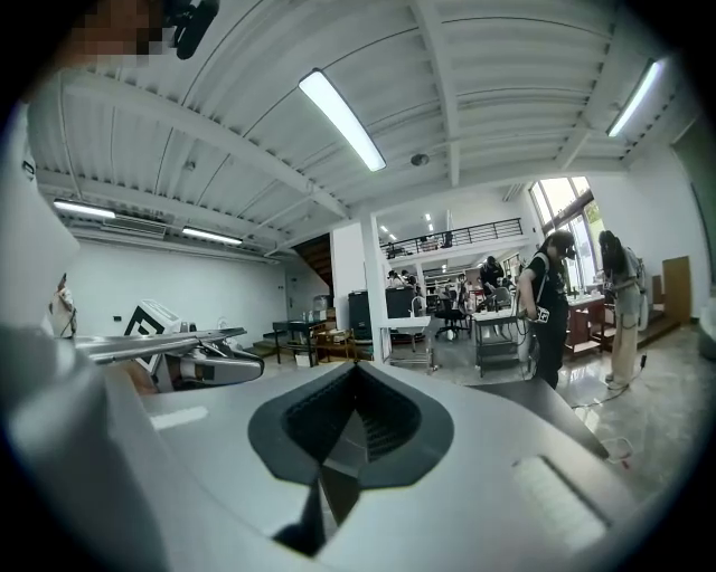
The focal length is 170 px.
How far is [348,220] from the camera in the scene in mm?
3017

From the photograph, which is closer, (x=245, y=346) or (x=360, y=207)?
(x=360, y=207)

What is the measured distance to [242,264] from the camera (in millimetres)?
4249

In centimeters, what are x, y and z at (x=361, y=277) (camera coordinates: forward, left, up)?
(394.9, -9.9, 4.9)

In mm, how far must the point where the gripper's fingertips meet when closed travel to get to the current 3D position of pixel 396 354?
2778

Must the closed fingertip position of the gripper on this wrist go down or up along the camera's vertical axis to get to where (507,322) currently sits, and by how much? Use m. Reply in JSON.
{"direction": "down", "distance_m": 0.461}

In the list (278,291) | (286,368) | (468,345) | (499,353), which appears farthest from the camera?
(278,291)

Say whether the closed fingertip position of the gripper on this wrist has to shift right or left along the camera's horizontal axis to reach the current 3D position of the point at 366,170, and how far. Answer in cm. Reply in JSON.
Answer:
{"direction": "right", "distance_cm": 12.3}

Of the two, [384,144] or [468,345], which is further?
[468,345]

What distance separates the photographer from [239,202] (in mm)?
2297

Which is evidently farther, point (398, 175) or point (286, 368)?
point (286, 368)

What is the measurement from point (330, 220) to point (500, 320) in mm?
3145

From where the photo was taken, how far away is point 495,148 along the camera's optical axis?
1474mm

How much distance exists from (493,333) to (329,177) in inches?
137.06

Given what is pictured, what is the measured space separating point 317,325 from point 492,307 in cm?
301.7

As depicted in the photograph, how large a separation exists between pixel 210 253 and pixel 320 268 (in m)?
2.884

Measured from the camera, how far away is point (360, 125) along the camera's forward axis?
1.128 m

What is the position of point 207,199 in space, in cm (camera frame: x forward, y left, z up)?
(197.9, 233.5, 125.2)

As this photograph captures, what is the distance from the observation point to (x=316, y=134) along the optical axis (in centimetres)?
141.6

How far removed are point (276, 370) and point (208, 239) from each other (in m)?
3.482

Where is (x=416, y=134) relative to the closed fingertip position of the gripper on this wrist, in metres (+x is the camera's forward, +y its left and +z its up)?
(1.374, -0.659, 1.659)

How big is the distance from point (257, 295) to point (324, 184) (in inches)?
150.49

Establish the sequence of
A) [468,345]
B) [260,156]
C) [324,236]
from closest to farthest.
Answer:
[260,156]
[468,345]
[324,236]

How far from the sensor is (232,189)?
1950 mm

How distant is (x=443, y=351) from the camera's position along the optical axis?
2.305 m

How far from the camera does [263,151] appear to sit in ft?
4.789

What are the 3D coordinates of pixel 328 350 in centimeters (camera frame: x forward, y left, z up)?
(304.6, 55.3, -133.7)
